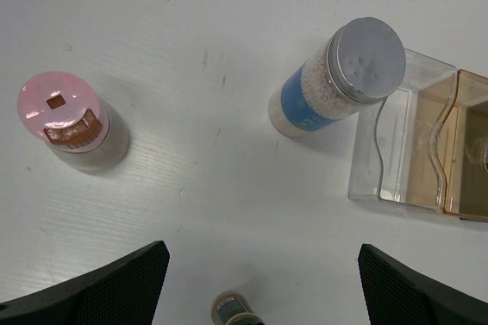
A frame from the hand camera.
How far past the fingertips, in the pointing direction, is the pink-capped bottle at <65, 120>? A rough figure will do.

approx. 4 in

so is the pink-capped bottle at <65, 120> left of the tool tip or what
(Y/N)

Y

